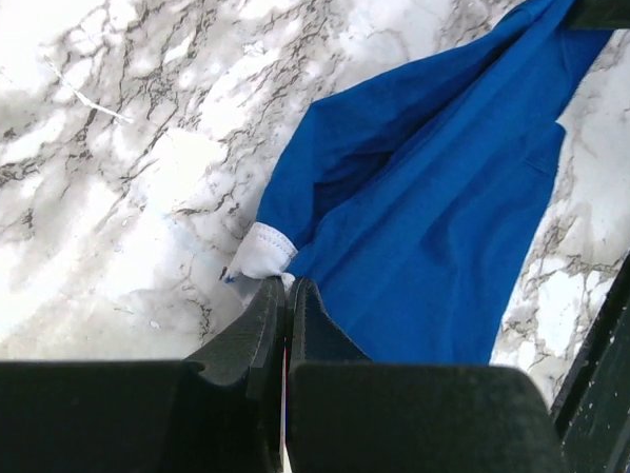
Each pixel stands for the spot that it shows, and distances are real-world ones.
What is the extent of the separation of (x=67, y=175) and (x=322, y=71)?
13.6 centimetres

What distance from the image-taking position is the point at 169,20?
19.5cm

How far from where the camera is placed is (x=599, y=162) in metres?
0.297

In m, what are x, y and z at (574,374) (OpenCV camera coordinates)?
(0.171, 0.091, 0.271)

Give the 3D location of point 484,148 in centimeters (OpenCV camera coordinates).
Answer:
(7.3, -3.8, 17.9)

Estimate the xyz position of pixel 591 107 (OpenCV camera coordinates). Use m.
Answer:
(0.201, -0.093, 0.299)

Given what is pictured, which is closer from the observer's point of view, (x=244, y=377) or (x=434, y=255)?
(x=244, y=377)

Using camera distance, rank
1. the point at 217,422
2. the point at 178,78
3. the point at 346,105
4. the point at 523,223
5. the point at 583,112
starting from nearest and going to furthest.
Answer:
the point at 217,422, the point at 346,105, the point at 178,78, the point at 523,223, the point at 583,112

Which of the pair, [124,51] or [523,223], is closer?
[124,51]

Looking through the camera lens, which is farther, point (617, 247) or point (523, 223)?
point (617, 247)

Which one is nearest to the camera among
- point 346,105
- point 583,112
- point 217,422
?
point 217,422

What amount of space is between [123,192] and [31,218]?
37mm

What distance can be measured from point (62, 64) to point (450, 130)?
169mm

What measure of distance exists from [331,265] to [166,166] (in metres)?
0.090

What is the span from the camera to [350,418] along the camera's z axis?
3.1cm

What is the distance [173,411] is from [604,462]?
0.344 metres

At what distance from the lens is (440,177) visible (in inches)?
6.83

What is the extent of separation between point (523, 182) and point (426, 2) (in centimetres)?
12.6

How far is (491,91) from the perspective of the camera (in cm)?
16.9

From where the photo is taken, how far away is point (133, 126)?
18.5 cm

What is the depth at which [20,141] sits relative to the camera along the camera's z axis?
169mm

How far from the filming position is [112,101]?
0.183 meters

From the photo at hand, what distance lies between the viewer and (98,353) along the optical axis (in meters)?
0.172
